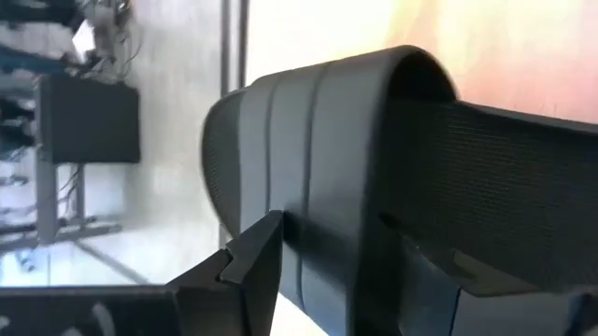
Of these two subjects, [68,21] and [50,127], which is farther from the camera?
[68,21]

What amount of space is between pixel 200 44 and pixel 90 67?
58.29 inches

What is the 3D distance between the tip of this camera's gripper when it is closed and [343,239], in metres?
0.02

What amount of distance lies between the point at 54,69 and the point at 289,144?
3397 millimetres

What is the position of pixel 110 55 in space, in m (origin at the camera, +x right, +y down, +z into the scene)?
(-1.709, -1.037, 2.682)

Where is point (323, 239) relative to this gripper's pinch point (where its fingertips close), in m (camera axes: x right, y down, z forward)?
(-0.003, 0.003, -0.010)

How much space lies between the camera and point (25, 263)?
405.5 cm

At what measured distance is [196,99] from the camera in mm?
2003

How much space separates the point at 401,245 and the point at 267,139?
0.204 feet

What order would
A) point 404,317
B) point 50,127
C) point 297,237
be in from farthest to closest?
1. point 50,127
2. point 297,237
3. point 404,317

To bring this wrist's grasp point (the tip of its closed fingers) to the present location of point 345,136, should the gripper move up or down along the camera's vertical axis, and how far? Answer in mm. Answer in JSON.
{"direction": "up", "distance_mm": 29}

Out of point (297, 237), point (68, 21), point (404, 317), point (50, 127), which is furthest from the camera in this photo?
point (68, 21)

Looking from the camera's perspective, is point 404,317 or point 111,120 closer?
point 404,317

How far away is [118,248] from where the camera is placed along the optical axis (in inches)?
108.32

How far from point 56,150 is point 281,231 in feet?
8.31

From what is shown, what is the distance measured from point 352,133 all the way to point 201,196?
6.684ft

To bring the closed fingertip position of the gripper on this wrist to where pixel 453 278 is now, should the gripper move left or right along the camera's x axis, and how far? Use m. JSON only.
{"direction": "right", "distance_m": 0.020}

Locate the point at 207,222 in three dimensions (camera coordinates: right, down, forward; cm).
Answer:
(-60.9, 33.5, 196.5)

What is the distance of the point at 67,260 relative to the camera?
11.178 ft

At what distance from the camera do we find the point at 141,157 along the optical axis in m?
2.46

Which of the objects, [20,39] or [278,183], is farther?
[20,39]

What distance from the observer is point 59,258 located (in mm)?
3568

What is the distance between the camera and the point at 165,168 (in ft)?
7.39

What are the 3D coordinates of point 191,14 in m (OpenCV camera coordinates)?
(-0.742, -1.053, 2.016)

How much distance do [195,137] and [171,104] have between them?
386 millimetres

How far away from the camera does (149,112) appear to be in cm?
236.8

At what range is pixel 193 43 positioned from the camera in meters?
2.00
